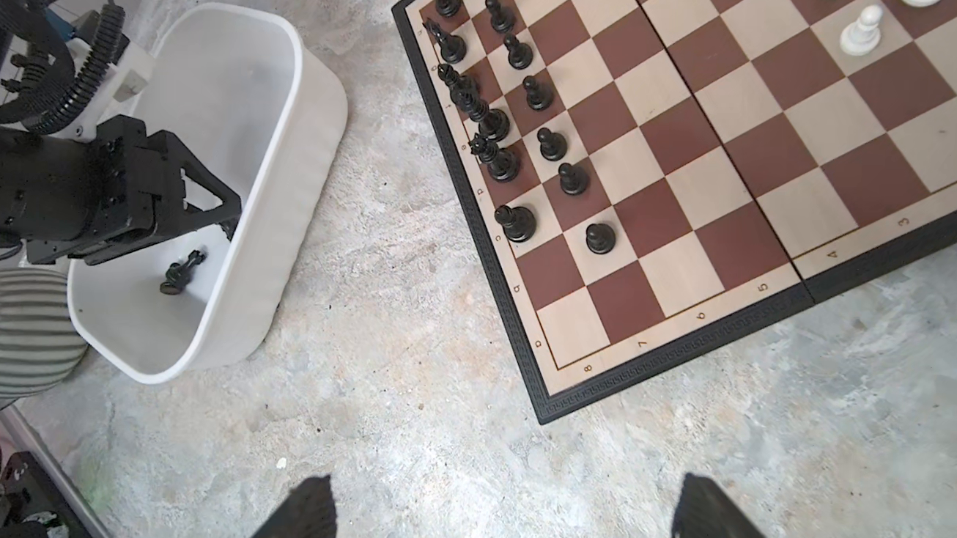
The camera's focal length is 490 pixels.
When the board at pixel (785, 164) and the white tub at pixel (242, 91) are compared, the object closer to the robot's fingertips is the board.
The board at pixel (785, 164) lies, in relation to the black pawn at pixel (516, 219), on the right side of it in the image.
the depth move for the black pawn to reach the white tub at pixel (242, 91), relative to the camera, is farther
The white tub at pixel (242, 91) is the target; the vertical direction the black pawn needs to travel in the image is up.
